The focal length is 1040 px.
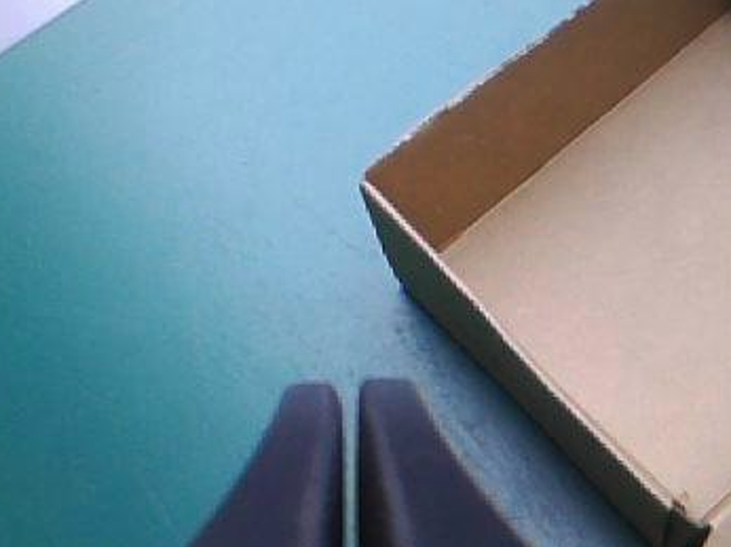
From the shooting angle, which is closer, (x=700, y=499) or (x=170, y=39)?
(x=700, y=499)

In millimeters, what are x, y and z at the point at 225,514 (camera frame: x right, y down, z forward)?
(-12, 20, 89)

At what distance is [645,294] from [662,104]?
108mm

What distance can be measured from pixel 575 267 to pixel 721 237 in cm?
7.0

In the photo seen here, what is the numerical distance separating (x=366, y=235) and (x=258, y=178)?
2.90 inches

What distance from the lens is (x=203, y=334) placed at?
54.4 centimetres

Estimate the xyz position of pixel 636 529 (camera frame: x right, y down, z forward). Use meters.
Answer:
(0.118, 0.110, 0.471)

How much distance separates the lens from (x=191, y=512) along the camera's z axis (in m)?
0.51

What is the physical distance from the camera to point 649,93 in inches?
21.70

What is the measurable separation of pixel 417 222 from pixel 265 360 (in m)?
0.11

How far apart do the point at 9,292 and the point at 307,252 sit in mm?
168

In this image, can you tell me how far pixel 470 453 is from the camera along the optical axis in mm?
498

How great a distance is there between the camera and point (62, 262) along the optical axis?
579 mm

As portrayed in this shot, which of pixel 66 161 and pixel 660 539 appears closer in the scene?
pixel 660 539

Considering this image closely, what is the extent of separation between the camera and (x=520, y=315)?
0.52 metres

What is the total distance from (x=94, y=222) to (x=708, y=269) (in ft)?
1.07

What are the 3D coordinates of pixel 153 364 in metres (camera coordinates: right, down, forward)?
(-0.109, 0.047, 0.542)

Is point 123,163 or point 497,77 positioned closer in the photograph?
point 497,77

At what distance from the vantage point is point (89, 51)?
0.64m

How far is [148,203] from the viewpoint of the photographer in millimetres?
584

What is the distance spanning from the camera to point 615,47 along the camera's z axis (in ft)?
1.64
